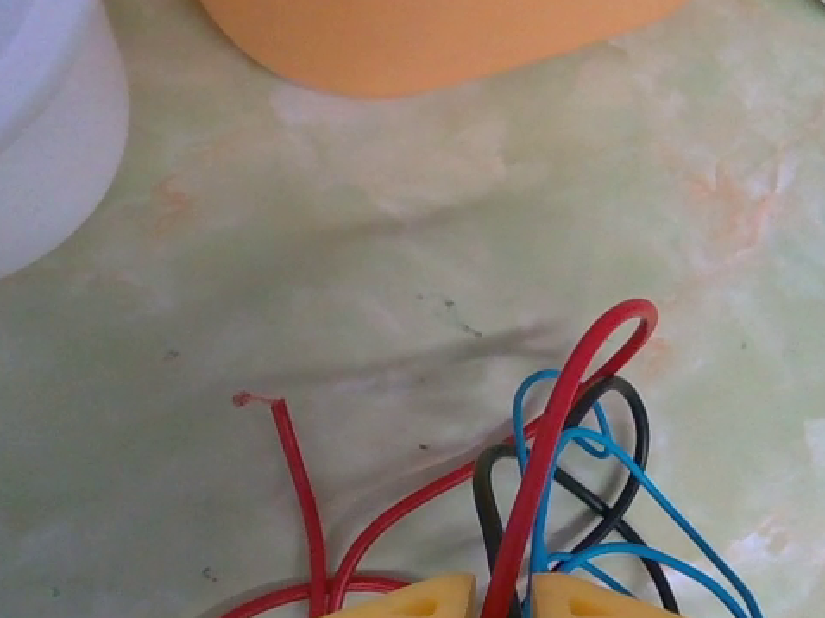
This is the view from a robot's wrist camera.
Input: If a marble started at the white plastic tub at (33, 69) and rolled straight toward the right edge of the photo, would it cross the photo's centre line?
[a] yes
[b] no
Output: a
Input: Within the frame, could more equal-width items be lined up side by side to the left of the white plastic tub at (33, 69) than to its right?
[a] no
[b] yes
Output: a
